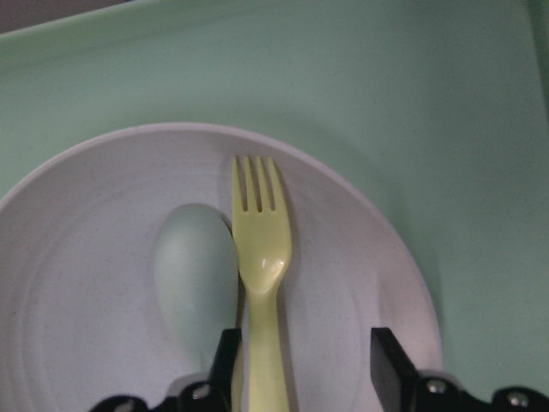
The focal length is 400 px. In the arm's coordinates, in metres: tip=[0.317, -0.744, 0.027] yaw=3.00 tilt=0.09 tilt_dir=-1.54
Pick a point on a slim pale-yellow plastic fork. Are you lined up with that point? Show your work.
Slim pale-yellow plastic fork: at (262, 257)
Spot straight below the gripper: (304, 336)
Gap right in the image ~ -0.017 m
Gap up in the image ~ 0.037 m
Image right, in the arm's axes = (cos(yaw), sin(yaw)) = (cos(3.00), sin(3.00)) = (-0.990, 0.141)
Image up, in the arm's axes = (-sin(yaw), cos(yaw)) = (-0.141, -0.990)
Move = gap right * image right + gap up * image up = -0.017 * (-0.990, 0.141) + 0.037 * (-0.141, -0.990) = (0.012, -0.039) m
Target = tip + move = (0.317, -0.744) + (0.012, -0.039) = (0.329, -0.783) m
Distance to move = sqrt(0.012**2 + (-0.039)**2) = 0.041 m
Lined up (within 0.02 m)? 0.041 >= 0.02, so no
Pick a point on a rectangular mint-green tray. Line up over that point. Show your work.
Rectangular mint-green tray: at (428, 129)
Spot straight below the gripper: (304, 336)
Gap right in the image ~ 0.055 m
Gap up in the image ~ 0.090 m
Image right, in the arm's axes = (cos(yaw), sin(yaw)) = (cos(3.00), sin(3.00)) = (-0.990, 0.141)
Image up, in the arm's axes = (-sin(yaw), cos(yaw)) = (-0.141, -0.990)
Move = gap right * image right + gap up * image up = 0.055 * (-0.990, 0.141) + 0.090 * (-0.141, -0.990) = (-0.067, -0.081) m
Target = tip + move = (0.317, -0.744) + (-0.067, -0.081) = (0.250, -0.825) m
Distance to move = sqrt((-0.067)**2 + (-0.081)**2) = 0.105 m
Lined up before the move (within 0.02 m)? 0.105 >= 0.02, so no
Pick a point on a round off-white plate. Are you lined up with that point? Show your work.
Round off-white plate: at (86, 284)
Spot straight below the gripper: (304, 336)
Gap right in the image ~ -0.096 m
Gap up in the image ~ 0.026 m
Image right, in the arm's axes = (cos(yaw), sin(yaw)) = (cos(3.00), sin(3.00)) = (-0.990, 0.141)
Image up, in the arm's axes = (-sin(yaw), cos(yaw)) = (-0.141, -0.990)
Move = gap right * image right + gap up * image up = -0.096 * (-0.990, 0.141) + 0.026 * (-0.141, -0.990) = (0.091, -0.039) m
Target = tip + move = (0.317, -0.744) + (0.091, -0.039) = (0.408, -0.783) m
Distance to move = sqrt(0.091**2 + (-0.039)**2) = 0.099 m
Lined up (within 0.02 m)? 0.099 >= 0.02, so no
